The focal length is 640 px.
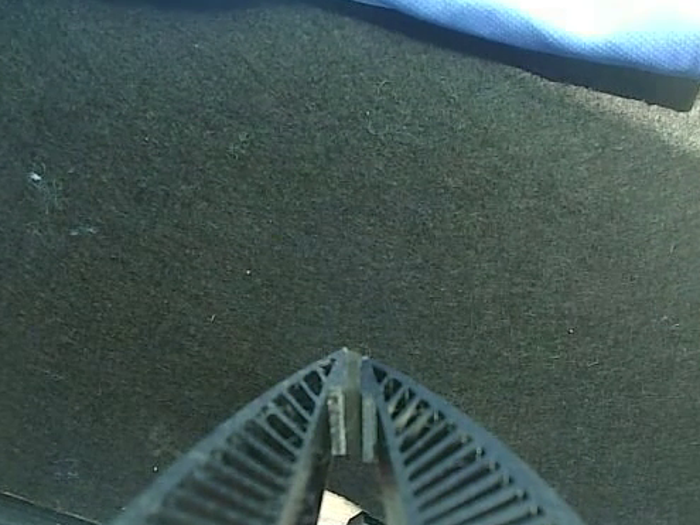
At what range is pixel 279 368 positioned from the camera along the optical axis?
25.8 cm

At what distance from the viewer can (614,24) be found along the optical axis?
197 millimetres

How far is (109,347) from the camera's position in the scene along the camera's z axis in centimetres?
25.8

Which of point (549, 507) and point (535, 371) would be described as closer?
point (549, 507)

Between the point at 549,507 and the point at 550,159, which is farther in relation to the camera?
the point at 550,159

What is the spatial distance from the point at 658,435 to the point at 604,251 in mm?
85

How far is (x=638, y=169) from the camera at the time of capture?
227 mm

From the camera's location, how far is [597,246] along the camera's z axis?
23.7cm

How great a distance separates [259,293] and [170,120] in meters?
0.070

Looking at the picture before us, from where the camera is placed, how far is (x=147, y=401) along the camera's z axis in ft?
0.869

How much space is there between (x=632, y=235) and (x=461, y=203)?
0.065m

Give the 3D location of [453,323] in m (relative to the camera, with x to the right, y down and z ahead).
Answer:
(0.040, 0.024, 0.248)

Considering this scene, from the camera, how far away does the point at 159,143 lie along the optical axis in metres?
0.233

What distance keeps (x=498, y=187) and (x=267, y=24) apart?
0.098m

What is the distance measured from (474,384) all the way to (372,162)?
98 millimetres

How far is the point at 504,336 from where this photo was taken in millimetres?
249

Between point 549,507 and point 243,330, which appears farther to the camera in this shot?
point 243,330

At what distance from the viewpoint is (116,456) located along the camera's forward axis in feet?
0.898

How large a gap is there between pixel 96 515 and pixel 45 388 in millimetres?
63

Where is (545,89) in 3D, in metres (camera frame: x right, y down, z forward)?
(0.068, -0.060, 0.221)

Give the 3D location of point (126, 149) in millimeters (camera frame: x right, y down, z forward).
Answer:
(-80, -40, 235)
